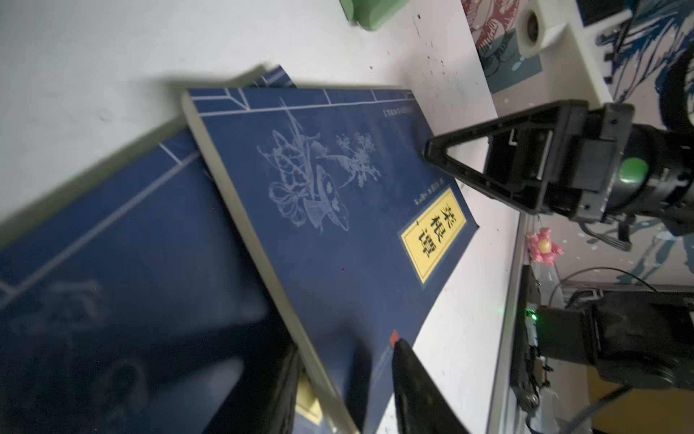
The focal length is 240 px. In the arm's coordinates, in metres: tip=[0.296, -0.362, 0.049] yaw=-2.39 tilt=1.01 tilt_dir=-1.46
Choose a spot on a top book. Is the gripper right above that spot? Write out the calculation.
Top book: pixel (338, 211)
Going straight down, the gripper lands at: (345, 349)
Gap right in the picture ≈ -0.002 m
Gap up in the picture ≈ 0.054 m
Picture right, in the arm's axes = (cos(yaw), sin(yaw)) = (cos(-2.39), sin(-2.39)) = (-0.731, -0.683)
Picture up, in the arm's axes = (-sin(yaw), cos(yaw)) = (0.683, -0.731)
Move = gap right × picture right + gap up × picture up = -0.002 × (-0.731, -0.683) + 0.054 × (0.683, -0.731) = (0.038, -0.038) m
Target = tip + move = (0.296, -0.362) + (0.038, -0.038) = (0.334, -0.400) m
Distance to move = √(0.038² + (-0.038)²) = 0.054 m
Lined up (within 0.02 m)? 0.054 ≥ 0.02, so no
